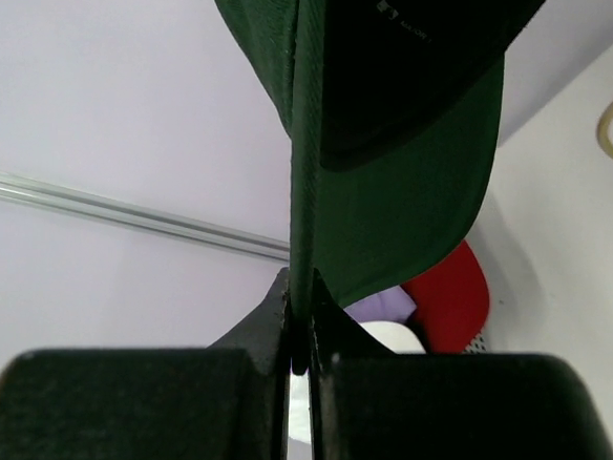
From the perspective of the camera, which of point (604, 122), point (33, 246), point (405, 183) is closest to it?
point (405, 183)

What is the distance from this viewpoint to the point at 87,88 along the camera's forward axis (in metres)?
0.49

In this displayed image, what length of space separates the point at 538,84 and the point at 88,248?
0.67m

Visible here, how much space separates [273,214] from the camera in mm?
694

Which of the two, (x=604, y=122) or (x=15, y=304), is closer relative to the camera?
(x=604, y=122)

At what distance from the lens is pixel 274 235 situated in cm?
74.4

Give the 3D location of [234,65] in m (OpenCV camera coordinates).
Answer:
(-0.084, -0.192, 0.475)

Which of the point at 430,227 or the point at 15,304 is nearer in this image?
the point at 430,227

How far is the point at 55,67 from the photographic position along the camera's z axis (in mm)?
473

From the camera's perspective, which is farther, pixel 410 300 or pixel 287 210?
pixel 287 210

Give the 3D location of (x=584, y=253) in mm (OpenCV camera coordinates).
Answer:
(288, 24, 422)

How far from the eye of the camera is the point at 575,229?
437 millimetres

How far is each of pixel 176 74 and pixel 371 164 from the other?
0.38 m

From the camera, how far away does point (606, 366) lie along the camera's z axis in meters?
0.38

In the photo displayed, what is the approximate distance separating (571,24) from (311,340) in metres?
0.52

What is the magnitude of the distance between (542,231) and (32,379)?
53.2 centimetres

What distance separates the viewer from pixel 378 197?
0.632 feet

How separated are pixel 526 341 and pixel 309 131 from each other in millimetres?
466

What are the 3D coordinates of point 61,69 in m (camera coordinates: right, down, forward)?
(-0.289, -0.188, 0.475)

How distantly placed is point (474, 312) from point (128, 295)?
1.598 ft

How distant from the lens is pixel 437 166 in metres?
0.20

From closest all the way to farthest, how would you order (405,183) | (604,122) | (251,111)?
(405,183) → (604,122) → (251,111)

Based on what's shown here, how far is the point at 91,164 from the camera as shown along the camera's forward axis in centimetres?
59.7
